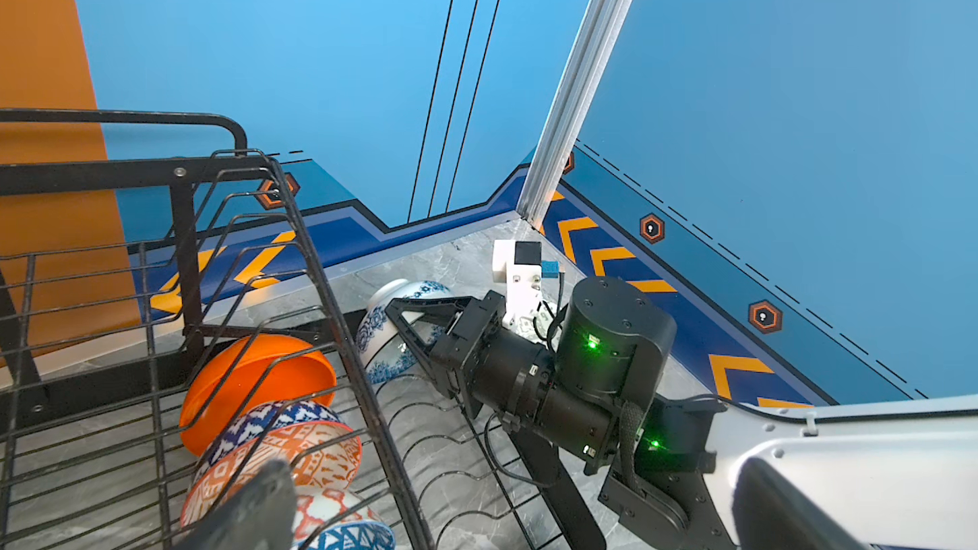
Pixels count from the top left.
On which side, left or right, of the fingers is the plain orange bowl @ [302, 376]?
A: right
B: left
B
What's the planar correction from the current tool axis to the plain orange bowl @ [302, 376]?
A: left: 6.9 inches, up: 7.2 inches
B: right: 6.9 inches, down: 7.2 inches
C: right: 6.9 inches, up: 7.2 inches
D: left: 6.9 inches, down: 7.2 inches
D
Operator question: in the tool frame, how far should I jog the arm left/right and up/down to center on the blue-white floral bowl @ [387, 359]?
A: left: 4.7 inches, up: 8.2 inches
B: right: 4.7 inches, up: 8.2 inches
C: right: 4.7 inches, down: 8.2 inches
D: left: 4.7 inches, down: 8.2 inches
D
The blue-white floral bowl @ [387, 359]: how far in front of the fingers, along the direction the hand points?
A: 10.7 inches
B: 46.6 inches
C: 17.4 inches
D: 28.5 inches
A
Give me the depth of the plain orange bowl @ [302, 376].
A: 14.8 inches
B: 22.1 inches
A
